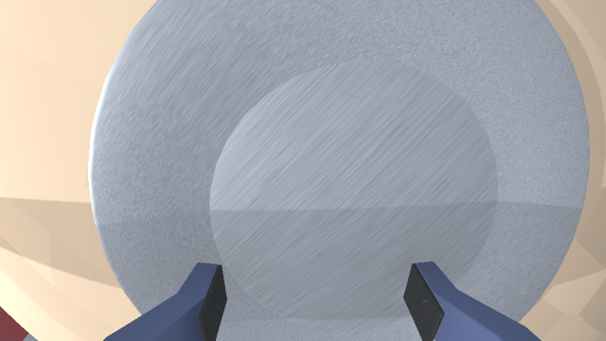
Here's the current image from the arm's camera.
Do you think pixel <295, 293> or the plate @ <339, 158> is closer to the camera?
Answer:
the plate @ <339, 158>
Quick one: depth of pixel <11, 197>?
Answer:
about 0.128 m
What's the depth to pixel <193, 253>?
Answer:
about 0.124 m
